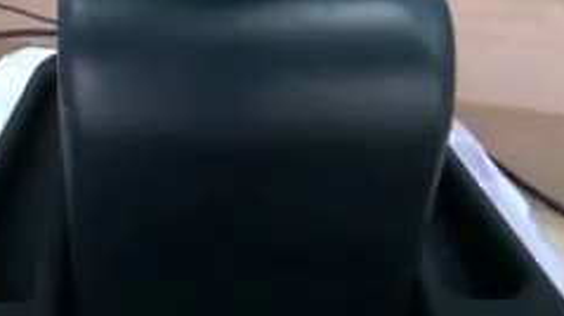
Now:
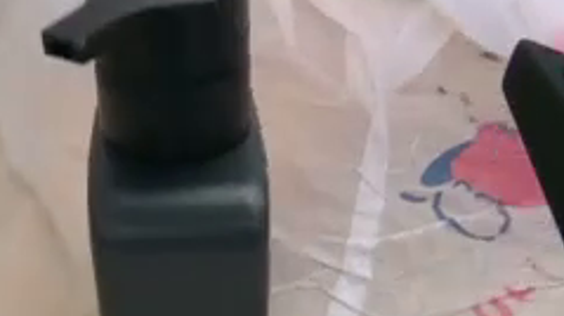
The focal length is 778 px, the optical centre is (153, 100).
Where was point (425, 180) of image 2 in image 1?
hidden
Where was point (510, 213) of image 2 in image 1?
hidden
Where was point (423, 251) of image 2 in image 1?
hidden
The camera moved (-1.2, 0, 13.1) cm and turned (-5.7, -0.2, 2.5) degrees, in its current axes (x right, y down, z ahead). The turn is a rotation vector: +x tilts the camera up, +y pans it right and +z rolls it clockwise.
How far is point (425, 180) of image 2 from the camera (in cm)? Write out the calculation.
Match in image 1: hidden, so can't triangulate
Depth ~ 29.6 cm
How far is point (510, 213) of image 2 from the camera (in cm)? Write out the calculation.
Match in image 1: hidden, so can't triangulate
Depth ~ 28.0 cm
